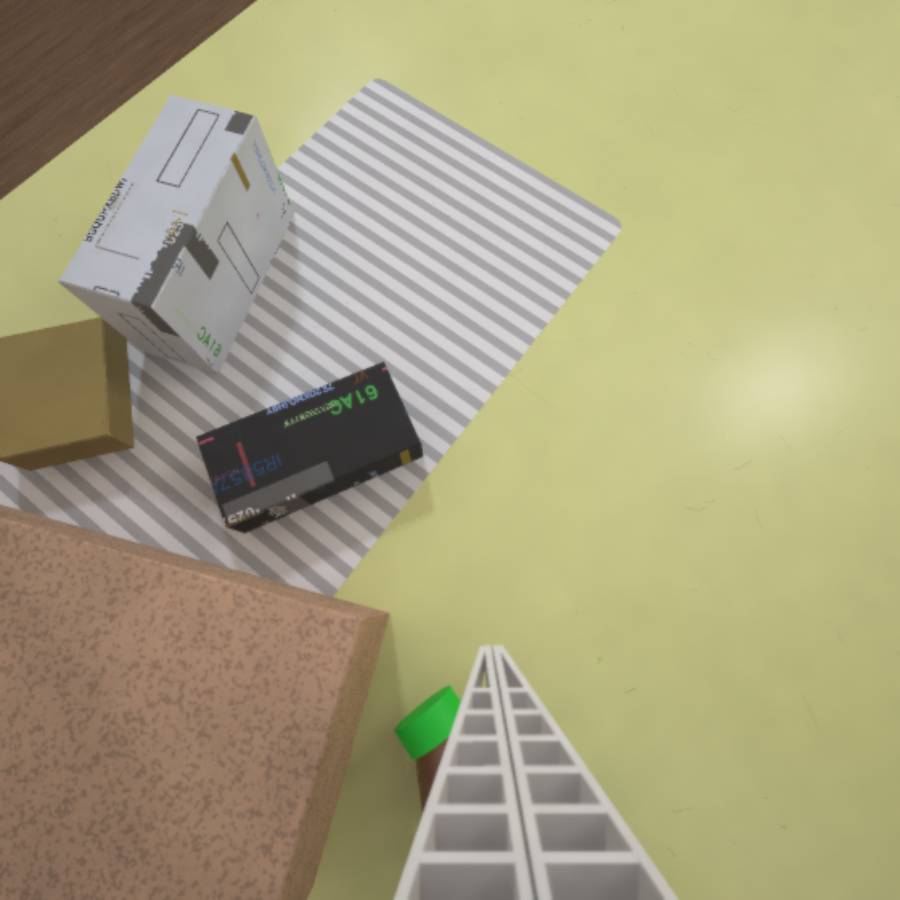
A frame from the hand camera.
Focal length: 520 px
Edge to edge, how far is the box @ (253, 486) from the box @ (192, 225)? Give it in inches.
1.7 inches
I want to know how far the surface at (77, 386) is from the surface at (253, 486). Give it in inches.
4.4 inches
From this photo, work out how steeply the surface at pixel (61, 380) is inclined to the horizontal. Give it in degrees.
0 deg
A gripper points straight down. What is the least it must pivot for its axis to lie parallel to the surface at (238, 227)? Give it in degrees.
0 deg
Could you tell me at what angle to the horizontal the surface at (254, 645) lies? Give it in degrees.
0 deg
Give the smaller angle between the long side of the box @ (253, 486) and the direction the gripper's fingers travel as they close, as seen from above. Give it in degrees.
24 deg
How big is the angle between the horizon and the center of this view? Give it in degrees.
74 deg
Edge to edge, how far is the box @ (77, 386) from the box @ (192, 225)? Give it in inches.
0.4 inches
